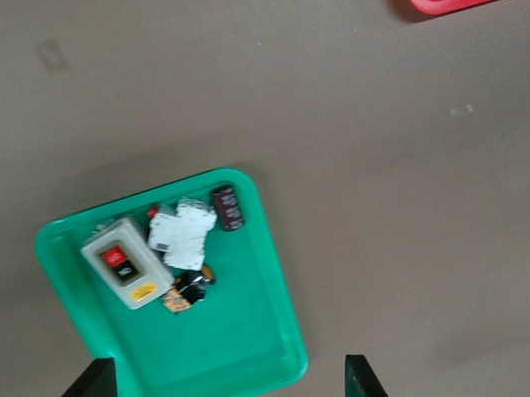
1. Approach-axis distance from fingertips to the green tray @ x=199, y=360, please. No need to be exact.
Close to 38 centimeters.
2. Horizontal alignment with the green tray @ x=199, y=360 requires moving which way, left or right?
Hmm, left.
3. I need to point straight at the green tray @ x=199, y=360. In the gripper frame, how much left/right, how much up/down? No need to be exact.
It's 7 centimeters to the left and 18 centimeters down.
